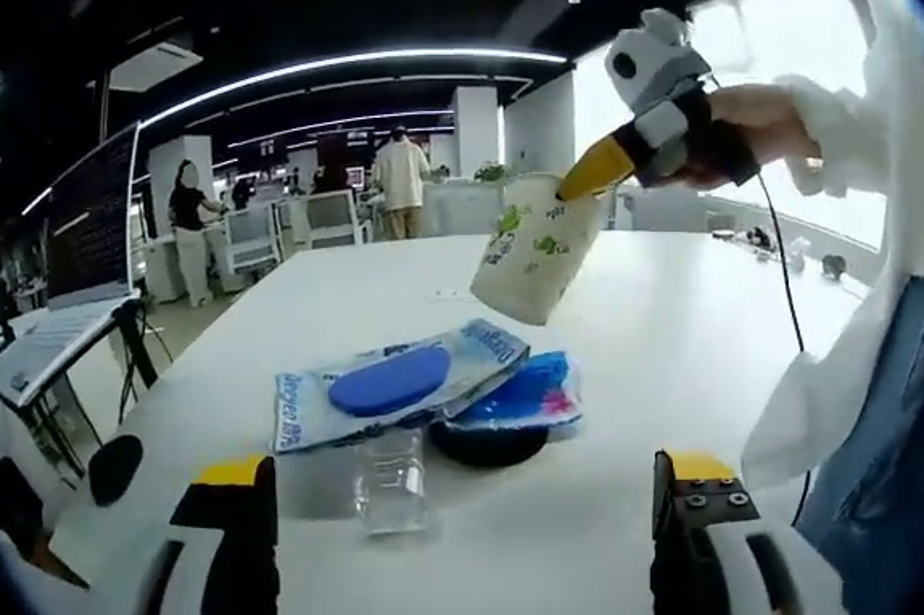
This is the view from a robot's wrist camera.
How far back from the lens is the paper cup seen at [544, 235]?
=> 19.0 centimetres
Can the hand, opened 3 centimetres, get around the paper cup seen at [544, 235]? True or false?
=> false
